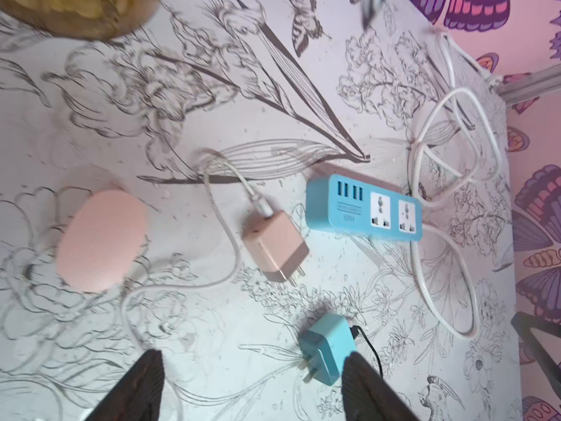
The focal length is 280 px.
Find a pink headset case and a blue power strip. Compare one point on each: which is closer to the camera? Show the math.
Pink headset case: pixel (99, 247), depth ≈ 16.8 cm
Blue power strip: pixel (349, 206), depth ≈ 27.8 cm
Depths: 16.8 < 27.8
Closer: pink headset case
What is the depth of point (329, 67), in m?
0.330
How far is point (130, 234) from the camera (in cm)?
17.7
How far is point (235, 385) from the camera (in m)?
0.229
